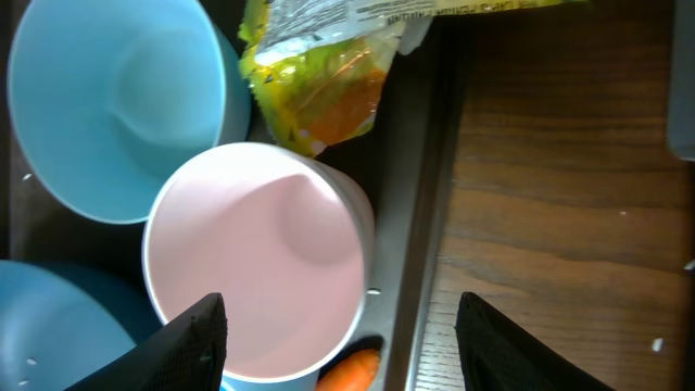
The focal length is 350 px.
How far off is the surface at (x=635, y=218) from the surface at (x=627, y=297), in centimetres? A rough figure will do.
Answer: 4 centimetres
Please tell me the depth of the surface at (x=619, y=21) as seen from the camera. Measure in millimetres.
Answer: 154 millimetres
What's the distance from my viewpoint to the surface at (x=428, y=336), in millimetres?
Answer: 187 millimetres
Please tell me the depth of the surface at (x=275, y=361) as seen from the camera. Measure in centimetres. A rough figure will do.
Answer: 11 centimetres
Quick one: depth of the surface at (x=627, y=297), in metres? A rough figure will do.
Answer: 0.16 metres
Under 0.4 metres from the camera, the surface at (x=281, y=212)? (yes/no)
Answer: yes
